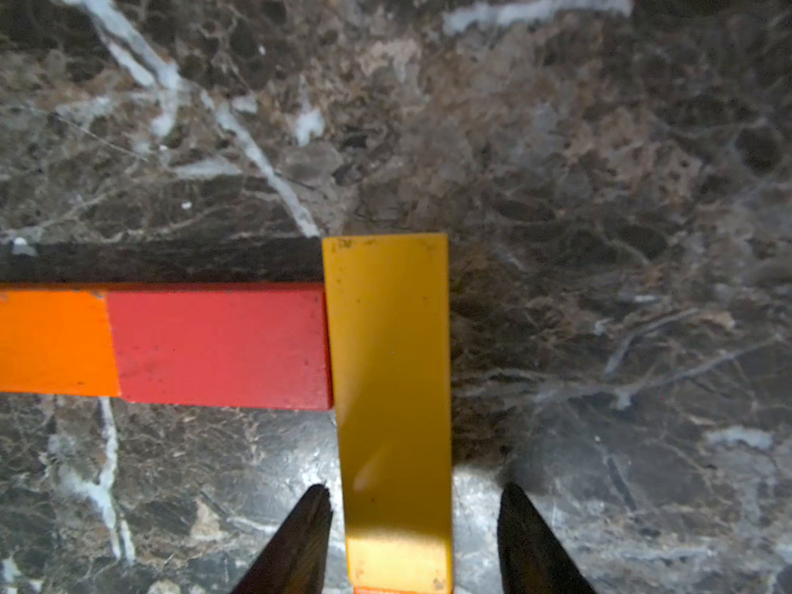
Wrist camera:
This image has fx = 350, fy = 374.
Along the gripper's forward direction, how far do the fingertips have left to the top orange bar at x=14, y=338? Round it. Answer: 0.02 m
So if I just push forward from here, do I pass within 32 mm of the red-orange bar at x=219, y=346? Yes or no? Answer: no
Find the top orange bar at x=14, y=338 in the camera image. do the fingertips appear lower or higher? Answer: lower
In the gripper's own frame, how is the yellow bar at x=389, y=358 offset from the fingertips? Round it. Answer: 0.01 m left, 0.04 m up, 0.01 m forward
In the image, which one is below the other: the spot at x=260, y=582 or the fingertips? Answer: the spot at x=260, y=582
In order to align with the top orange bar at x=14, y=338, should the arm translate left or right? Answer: left
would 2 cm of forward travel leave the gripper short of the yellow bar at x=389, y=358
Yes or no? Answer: no
